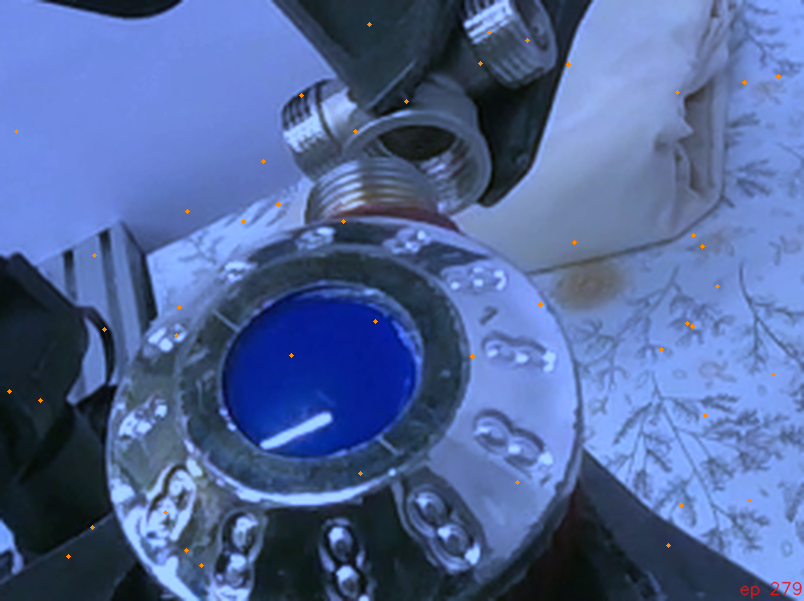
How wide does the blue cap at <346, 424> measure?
About 1.5 cm
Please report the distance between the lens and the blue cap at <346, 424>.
About 8.3 cm
